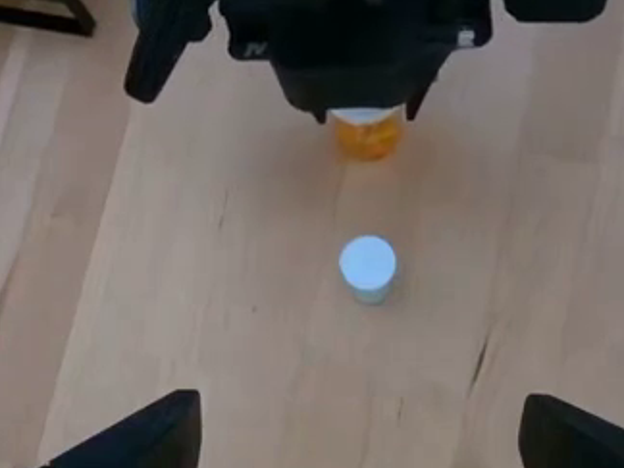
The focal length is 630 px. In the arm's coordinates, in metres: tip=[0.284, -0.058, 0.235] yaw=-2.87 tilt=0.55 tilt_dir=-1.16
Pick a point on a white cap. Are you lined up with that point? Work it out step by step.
White cap: at (366, 260)
Going straight down, the gripper lands at: (362, 436)
Offset right in the picture ≈ 0.004 m
Offset up in the picture ≈ 0.082 m
Picture right, in the arm's axes = (cos(yaw), sin(yaw)) = (cos(-2.87), sin(-2.87)) = (-0.963, -0.268)
Picture up, in the arm's axes = (-sin(yaw), cos(yaw)) = (0.268, -0.963)
Move = offset right * picture right + offset up * picture up = 0.004 * (-0.963, -0.268) + 0.082 * (0.268, -0.963) = (0.018, -0.080) m
Target = tip + move = (0.284, -0.058) + (0.018, -0.080) = (0.302, -0.138) m
Distance to move = sqrt(0.018^2 + (-0.080)^2) = 0.082 m
Lined up (within 0.02 m)? 0.082 >= 0.02, so no
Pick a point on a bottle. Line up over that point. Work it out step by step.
Bottle: at (374, 126)
Going straight down, the gripper lands at: (362, 436)
Offset right in the picture ≈ 0.010 m
Offset up in the picture ≈ 0.157 m
Picture right, in the arm's axes = (cos(yaw), sin(yaw)) = (cos(-2.87), sin(-2.87)) = (-0.963, -0.268)
Picture up, in the arm's axes = (-sin(yaw), cos(yaw)) = (0.268, -0.963)
Move = offset right * picture right + offset up * picture up = 0.010 * (-0.963, -0.268) + 0.157 * (0.268, -0.963) = (0.032, -0.154) m
Target = tip + move = (0.284, -0.058) + (0.032, -0.154) = (0.316, -0.212) m
Distance to move = sqrt(0.032^2 + (-0.154)^2) = 0.157 m
Lined up before moving (within 0.02 m)? 0.157 >= 0.02, so no
